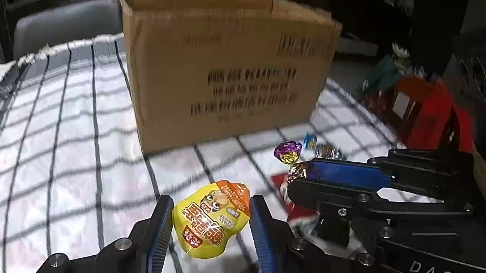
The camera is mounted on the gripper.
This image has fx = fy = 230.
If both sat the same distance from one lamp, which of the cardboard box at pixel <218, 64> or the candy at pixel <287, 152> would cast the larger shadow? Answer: The cardboard box.
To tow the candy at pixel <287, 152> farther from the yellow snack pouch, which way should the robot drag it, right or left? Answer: Right.
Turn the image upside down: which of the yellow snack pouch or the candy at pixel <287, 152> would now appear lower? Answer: The candy.
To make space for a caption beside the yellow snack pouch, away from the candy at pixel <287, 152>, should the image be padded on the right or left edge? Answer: Left.
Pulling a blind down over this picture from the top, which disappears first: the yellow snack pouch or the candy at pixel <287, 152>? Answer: The candy.
